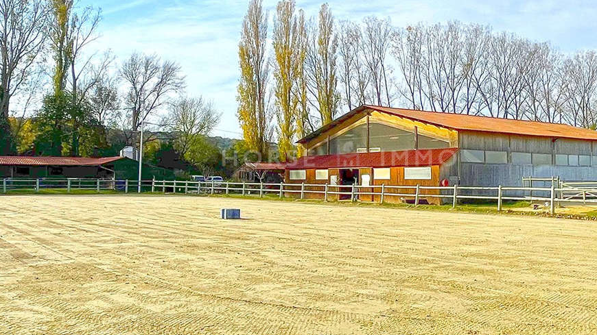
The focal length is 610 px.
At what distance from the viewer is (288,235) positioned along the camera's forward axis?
13590mm

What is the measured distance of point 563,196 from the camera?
2693 centimetres

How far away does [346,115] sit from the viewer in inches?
1444

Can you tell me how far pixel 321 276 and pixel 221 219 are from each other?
430 inches

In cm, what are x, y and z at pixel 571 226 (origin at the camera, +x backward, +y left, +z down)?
(-1622, -740, 161)

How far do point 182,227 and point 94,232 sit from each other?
2.33m

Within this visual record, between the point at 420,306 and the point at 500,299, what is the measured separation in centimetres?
96

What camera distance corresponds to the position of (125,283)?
771 centimetres

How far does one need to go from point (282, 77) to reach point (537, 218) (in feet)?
122

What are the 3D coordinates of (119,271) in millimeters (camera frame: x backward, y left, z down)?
(-8585, 2439, 1421)

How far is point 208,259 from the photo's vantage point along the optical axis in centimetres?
977

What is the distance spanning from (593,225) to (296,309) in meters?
13.4

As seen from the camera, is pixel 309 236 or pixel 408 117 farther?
pixel 408 117

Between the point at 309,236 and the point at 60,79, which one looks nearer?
the point at 309,236

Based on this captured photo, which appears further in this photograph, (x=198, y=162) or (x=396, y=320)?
(x=198, y=162)

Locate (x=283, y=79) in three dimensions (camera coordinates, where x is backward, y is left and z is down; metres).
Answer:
(-54.58, 1.29, -7.82)

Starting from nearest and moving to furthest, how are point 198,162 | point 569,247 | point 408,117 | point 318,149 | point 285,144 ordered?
point 569,247, point 408,117, point 318,149, point 285,144, point 198,162

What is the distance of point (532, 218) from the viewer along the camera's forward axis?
19.7 metres

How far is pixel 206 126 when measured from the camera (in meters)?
69.4

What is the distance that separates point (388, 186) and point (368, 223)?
12.0 metres

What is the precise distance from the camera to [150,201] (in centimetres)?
3253

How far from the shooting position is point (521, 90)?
61643 mm

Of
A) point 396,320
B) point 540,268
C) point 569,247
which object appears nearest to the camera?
point 396,320
